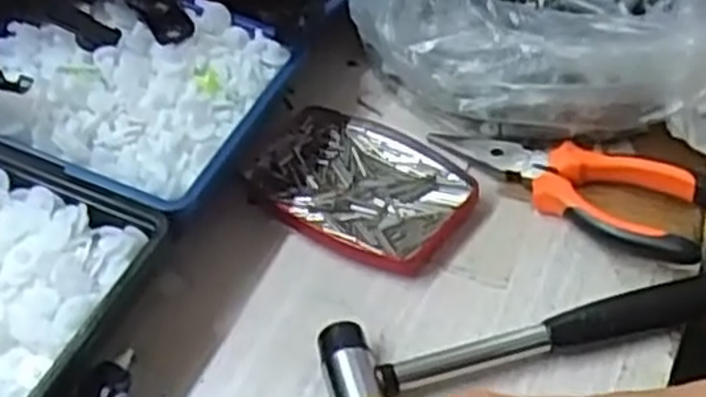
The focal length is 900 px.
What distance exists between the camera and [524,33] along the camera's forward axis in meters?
0.473

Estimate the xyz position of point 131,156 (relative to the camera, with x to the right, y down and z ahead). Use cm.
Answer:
(-11.4, -2.2, 46.5)

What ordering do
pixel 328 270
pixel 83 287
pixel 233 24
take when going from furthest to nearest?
pixel 233 24, pixel 328 270, pixel 83 287

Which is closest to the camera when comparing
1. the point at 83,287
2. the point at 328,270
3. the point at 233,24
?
the point at 83,287

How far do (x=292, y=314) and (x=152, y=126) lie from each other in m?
0.125

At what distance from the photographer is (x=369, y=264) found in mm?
455

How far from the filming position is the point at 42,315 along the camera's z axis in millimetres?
400

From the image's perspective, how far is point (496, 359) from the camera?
40.7 centimetres

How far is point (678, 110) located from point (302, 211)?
0.202 meters

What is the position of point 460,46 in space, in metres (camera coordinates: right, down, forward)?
(0.060, -0.084, 0.497)

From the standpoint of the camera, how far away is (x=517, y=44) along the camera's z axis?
0.470 metres

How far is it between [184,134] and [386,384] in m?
0.173

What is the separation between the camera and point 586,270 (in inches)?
17.67

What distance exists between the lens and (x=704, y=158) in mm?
486

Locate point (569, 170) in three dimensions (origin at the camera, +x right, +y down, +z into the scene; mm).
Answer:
(115, -15, 474)

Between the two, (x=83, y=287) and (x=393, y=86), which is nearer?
(x=83, y=287)

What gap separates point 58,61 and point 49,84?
1.7 cm

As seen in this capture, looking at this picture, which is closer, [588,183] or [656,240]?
[656,240]

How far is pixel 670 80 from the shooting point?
1.486ft

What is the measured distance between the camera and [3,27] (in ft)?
1.594

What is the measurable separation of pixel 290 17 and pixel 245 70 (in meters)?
0.041

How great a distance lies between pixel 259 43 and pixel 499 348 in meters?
0.219

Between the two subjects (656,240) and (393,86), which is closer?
(656,240)
